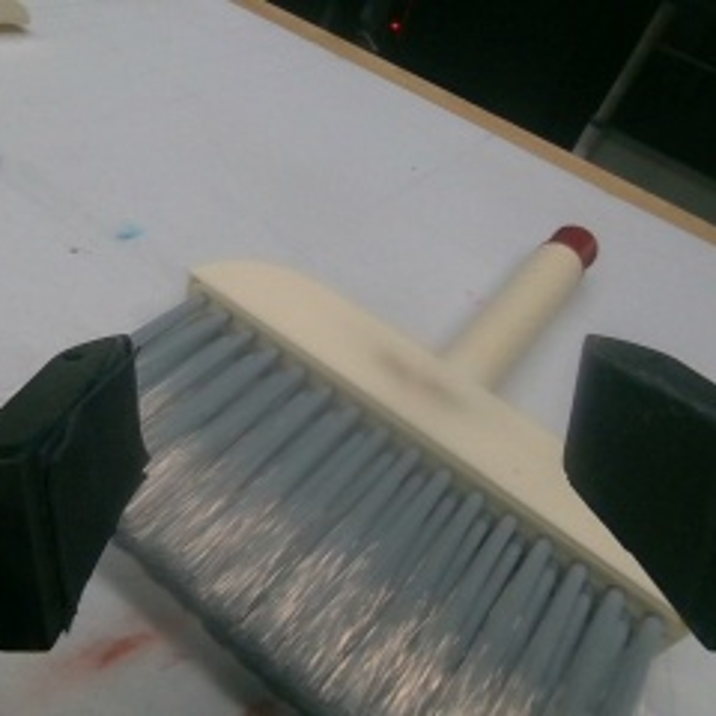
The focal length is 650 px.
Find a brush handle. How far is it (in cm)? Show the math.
Location: (499, 335)
Endpoints: (504, 286), (547, 323)
Apparent size = sqrt((547 - 504)^2 + (323 - 286)^2) = 57 px
True size ≈ 2.1 cm
Distance from the camera = focal length * true size / apparent size = 650 * 2.1 / 57 = 23.9 cm
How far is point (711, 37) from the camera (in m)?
1.310
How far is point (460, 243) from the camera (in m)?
0.298
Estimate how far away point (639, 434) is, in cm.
8.4
